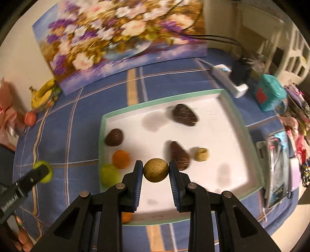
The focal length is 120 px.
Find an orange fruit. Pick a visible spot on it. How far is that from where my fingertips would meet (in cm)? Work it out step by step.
Where the fingertips would meet: at (155, 165), depth ≈ 12.9 cm
Orange fruit: at (121, 158), depth ≈ 19.9 cm
Ahead = object depth - fingertip depth = 19.9 - 12.9 = 7.0 cm
Right of the fingertips ≈ -5.8 cm
Down from the fingertips ≈ 0.8 cm
Distance = √(ahead² + right² + down²) = √(7.0² + (-5.8)² + 0.8²) = 9.1 cm
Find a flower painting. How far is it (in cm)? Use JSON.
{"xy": [116, 39], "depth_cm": 26.9}
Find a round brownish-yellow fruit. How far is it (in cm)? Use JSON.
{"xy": [155, 170], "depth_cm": 10.7}
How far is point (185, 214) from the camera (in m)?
0.163
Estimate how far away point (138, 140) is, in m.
0.239
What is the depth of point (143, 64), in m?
0.356
